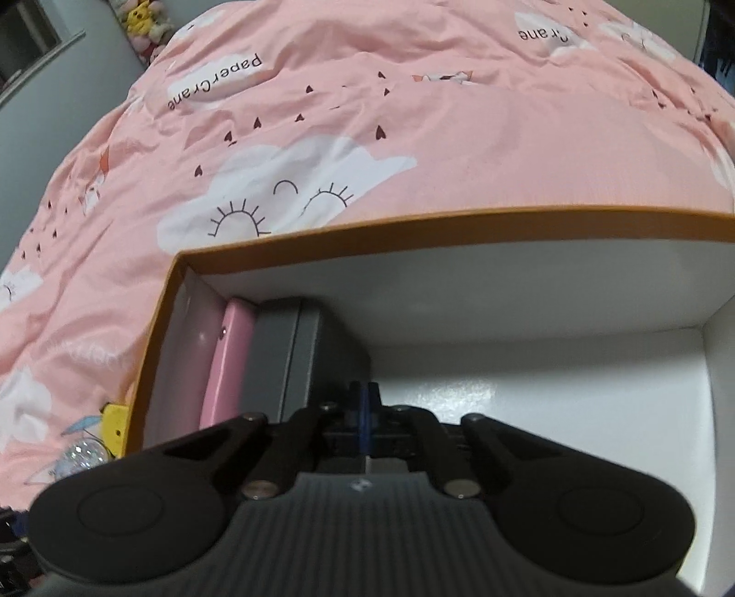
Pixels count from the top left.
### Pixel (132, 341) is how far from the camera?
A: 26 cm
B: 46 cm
A

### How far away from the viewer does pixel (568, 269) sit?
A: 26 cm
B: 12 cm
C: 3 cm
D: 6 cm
B

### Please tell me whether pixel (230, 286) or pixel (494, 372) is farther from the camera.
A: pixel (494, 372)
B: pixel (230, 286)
A

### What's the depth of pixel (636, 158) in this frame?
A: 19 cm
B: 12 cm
A

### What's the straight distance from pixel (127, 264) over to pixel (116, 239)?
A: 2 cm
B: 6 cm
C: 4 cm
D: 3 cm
B

